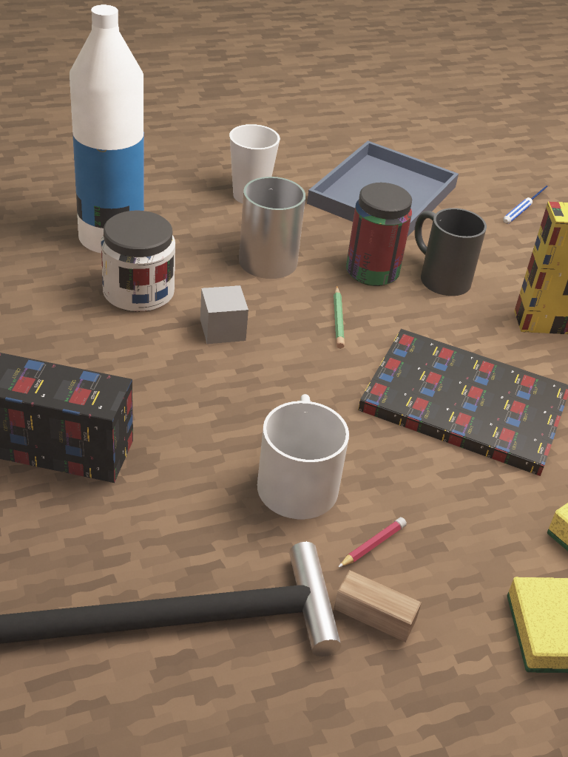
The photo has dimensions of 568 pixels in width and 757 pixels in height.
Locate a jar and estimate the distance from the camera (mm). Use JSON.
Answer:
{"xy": [137, 261], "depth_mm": 1189}

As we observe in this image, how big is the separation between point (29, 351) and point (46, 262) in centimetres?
17.8

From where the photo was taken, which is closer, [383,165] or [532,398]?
[532,398]

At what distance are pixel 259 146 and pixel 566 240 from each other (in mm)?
482

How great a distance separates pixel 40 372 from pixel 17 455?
9.3 centimetres

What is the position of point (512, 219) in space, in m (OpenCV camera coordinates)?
(0.336, -0.233, 1.472)

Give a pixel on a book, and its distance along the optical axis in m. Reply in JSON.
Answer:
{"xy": [467, 401], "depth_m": 1.151}

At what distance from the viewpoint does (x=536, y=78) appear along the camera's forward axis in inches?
73.35

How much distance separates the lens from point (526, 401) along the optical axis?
45.67 inches

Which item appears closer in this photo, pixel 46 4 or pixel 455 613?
pixel 455 613

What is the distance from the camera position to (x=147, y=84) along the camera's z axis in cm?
170.5

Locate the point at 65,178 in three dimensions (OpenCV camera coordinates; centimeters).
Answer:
(-31.8, -29.2, 146.0)

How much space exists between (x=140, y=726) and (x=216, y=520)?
0.233 meters

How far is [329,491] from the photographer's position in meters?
1.007

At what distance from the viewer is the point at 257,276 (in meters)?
1.322

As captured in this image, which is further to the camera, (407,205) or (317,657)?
(407,205)

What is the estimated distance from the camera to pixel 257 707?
2.817ft

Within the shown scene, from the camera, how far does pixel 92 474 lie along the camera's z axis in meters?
1.030

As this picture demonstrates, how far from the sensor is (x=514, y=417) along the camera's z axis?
1.137 metres
